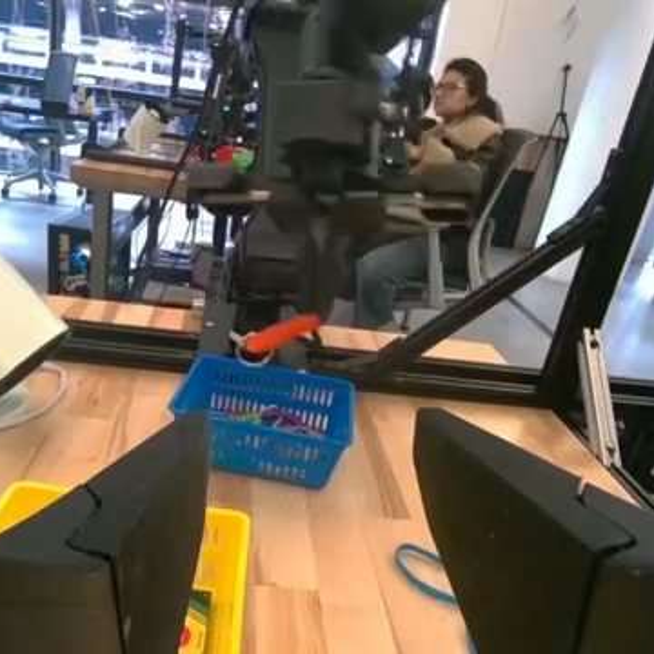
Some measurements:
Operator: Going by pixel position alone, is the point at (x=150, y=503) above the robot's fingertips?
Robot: No
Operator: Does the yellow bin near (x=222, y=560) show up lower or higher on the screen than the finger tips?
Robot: Lower
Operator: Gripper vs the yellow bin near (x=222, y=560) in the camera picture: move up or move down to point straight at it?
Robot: down
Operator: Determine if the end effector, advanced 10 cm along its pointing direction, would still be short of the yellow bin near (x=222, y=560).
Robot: Yes
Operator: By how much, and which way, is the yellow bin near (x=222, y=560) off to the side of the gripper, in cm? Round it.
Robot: 4 left
